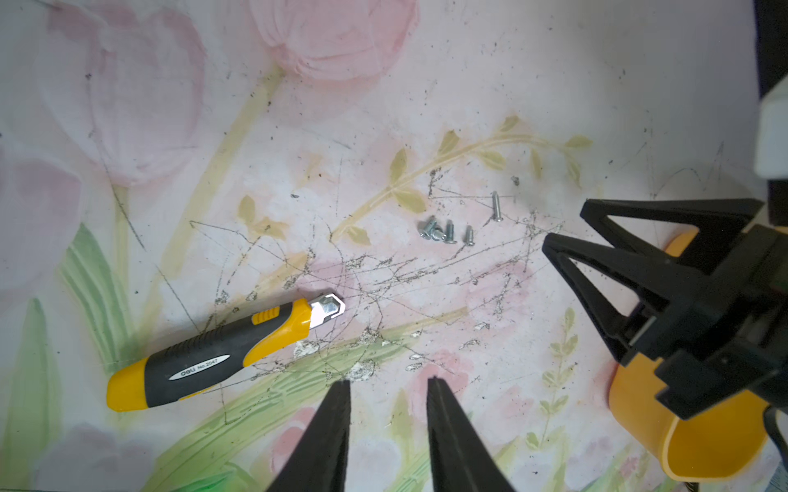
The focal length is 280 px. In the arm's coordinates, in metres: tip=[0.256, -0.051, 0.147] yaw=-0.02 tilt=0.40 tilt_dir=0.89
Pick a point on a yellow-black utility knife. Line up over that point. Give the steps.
Yellow-black utility knife: pixel (198, 363)
Spot straight below the gripper: (347, 281)
Error right in the image ≈ -0.103 m
Error up in the image ≈ -0.040 m
Image right, in the arm's axes = (cos(yaw), sin(yaw)) = (cos(-0.02), sin(-0.02)) = (1.000, -0.020)
Image up, in the arm's axes = (-sin(yaw), cos(yaw)) = (0.020, 1.000)
Move = error right × image right + error up × image up = -0.103 × (1.000, -0.020) + (-0.040) × (0.020, 1.000) = (-0.104, -0.038) m
Target = tip + move = (0.256, -0.051) + (-0.104, -0.038) = (0.152, -0.089) m
Length of the move = √((-0.104)² + (-0.038)²) = 0.111 m
Lined up before the move (within 0.02 m)? 0.111 ≥ 0.02, so no
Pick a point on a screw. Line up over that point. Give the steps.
Screw: pixel (496, 202)
Spot straight below the gripper: (347, 281)
Error right in the image ≈ 0.132 m
Error up in the image ≈ 0.057 m
Image right, in the arm's axes = (cos(yaw), sin(yaw)) = (cos(-0.02), sin(-0.02)) = (1.000, -0.020)
Image up, in the arm's axes = (-sin(yaw), cos(yaw)) = (0.020, 1.000)
Move = error right × image right + error up × image up = 0.132 × (1.000, -0.020) + 0.057 × (0.020, 1.000) = (0.133, 0.054) m
Target = tip + move = (0.256, -0.051) + (0.133, 0.054) = (0.389, 0.003) m
Length of the move = √(0.133² + 0.054²) = 0.144 m
Lined up before the move (within 0.02 m)? 0.144 ≥ 0.02, so no
